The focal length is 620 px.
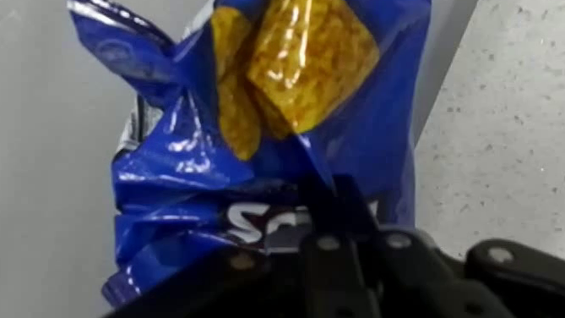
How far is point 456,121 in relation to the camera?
275 mm

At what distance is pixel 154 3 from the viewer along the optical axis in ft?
0.800

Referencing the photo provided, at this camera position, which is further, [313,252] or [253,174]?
[253,174]

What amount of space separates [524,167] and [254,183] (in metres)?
0.179

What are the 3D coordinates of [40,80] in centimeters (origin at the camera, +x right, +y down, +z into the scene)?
(-10.3, -3.3, 25.2)

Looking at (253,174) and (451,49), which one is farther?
(451,49)

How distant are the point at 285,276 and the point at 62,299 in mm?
209

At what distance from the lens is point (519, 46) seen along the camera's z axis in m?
0.265

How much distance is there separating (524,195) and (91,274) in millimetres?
203

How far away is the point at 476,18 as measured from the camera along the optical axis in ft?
0.849

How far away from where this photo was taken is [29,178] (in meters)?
0.269

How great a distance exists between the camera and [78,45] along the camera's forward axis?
0.813 feet

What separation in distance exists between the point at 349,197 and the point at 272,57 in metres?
0.038

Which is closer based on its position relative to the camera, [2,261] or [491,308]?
[491,308]

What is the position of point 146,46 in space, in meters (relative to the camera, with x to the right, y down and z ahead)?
(-0.030, -0.025, 0.134)

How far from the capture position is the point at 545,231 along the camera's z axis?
0.298 m

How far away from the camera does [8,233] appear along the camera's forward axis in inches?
10.93
